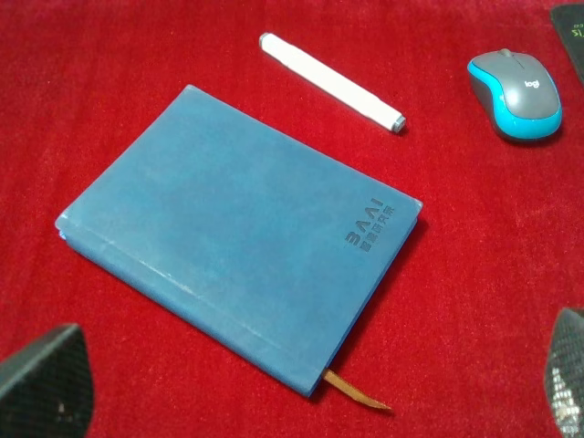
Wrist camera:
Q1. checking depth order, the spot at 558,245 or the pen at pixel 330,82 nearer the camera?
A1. the spot at 558,245

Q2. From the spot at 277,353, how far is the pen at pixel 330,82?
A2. 23.8 centimetres

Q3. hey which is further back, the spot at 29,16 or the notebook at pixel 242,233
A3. the spot at 29,16

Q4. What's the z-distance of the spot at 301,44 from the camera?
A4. 50.9 centimetres

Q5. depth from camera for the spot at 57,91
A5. 47.8 centimetres

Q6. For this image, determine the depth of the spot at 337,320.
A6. 34.9 centimetres

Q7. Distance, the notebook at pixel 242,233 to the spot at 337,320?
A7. 8.9 centimetres

